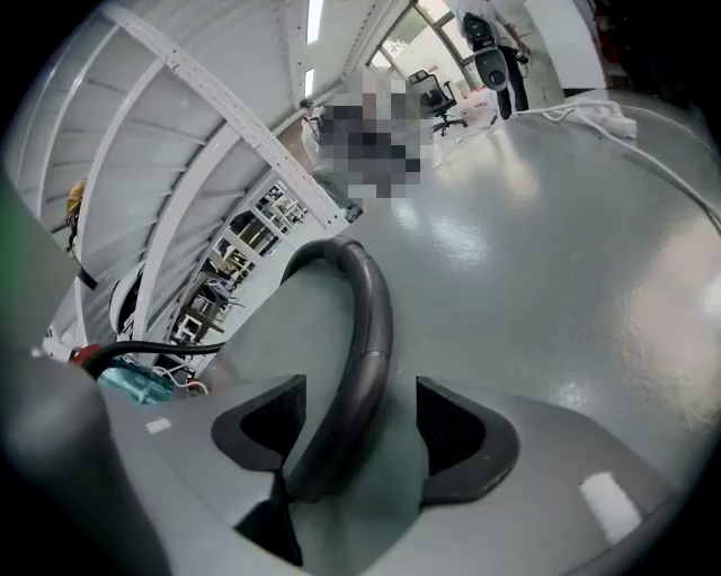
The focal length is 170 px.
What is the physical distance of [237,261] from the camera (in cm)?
342.4

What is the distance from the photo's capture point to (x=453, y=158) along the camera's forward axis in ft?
0.992

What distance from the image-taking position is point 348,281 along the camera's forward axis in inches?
9.57

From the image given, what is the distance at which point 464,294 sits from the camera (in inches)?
5.07

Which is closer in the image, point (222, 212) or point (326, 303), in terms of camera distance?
point (326, 303)

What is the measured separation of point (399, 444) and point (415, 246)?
199 mm

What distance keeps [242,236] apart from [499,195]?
204.36 inches

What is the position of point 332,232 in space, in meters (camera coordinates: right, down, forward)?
(-0.074, -0.151, 0.424)

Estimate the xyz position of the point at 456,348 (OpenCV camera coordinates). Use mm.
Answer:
(69, 42, 109)

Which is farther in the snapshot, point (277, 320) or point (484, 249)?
point (277, 320)

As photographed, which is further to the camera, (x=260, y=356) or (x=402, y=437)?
(x=260, y=356)

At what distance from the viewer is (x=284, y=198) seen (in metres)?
3.076

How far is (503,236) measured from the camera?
0.132m

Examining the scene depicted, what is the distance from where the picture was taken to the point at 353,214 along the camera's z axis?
1.386 meters

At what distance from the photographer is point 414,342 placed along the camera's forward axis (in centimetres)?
13.2

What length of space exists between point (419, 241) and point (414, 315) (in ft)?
0.342

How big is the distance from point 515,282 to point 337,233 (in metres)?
0.399
